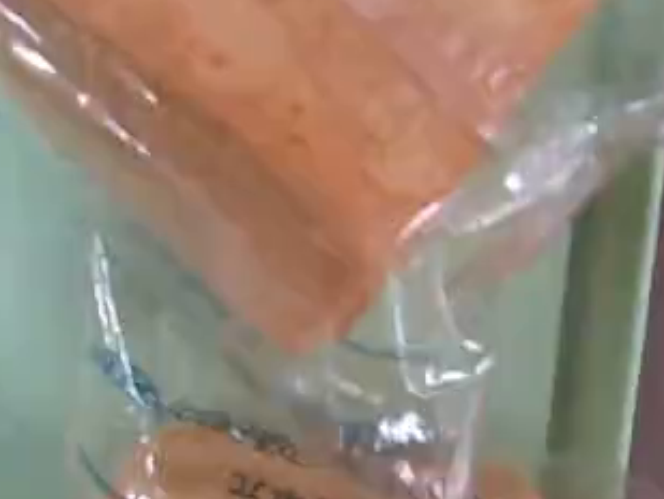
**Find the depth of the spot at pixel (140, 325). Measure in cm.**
It's roughly 16.0 centimetres from the lens.

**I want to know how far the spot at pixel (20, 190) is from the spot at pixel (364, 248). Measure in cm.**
About 8.5 centimetres.

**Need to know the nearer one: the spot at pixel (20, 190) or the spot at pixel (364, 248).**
The spot at pixel (364, 248) sits closer.

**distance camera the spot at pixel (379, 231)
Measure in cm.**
I'd estimate 10.5 centimetres.

